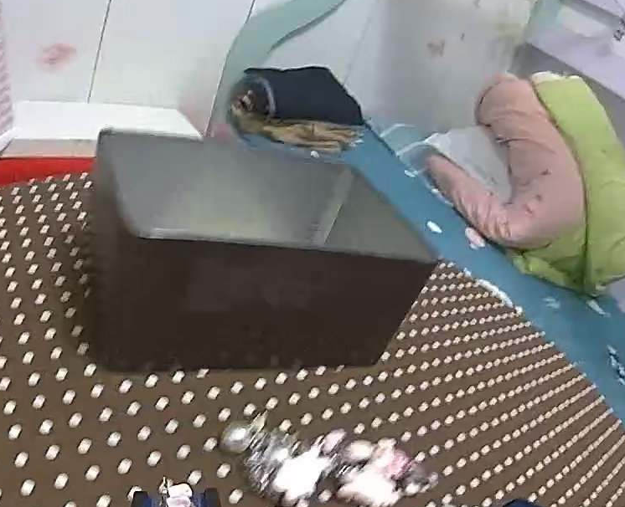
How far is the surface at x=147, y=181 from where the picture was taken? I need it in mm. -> The estimated depth of the surface at x=147, y=181 from the camera is 252 millimetres.
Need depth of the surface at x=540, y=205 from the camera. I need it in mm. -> The estimated depth of the surface at x=540, y=205 from the camera is 1357 millimetres.
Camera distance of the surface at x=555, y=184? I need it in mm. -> Relative to the camera, the surface at x=555, y=184 sits at a depth of 1347 millimetres.
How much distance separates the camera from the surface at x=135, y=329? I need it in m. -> Measured from the camera, the surface at x=135, y=329 is 0.187 metres away.
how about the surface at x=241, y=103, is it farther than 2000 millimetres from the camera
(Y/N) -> N.
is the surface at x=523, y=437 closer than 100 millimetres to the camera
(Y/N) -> N.
